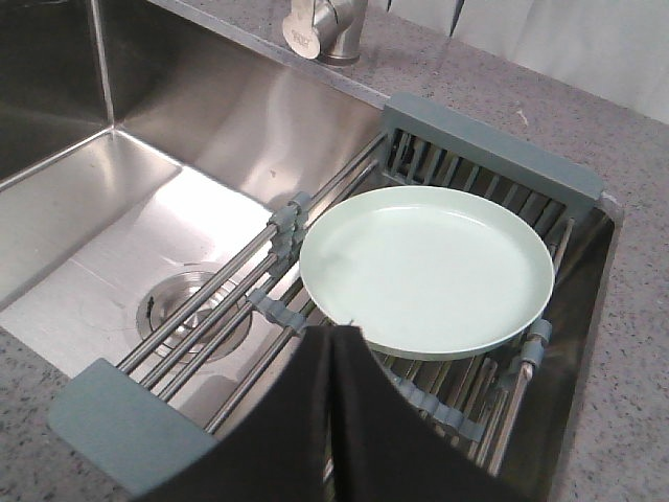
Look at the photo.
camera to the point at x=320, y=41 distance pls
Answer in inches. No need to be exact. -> around 17 inches
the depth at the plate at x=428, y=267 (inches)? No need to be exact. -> around 15 inches
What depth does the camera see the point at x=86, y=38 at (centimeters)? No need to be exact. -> around 58 centimeters
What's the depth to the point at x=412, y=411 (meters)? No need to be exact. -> around 0.08 meters
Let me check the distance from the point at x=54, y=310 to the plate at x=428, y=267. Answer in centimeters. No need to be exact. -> around 33 centimeters
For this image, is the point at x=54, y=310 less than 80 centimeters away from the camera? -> yes
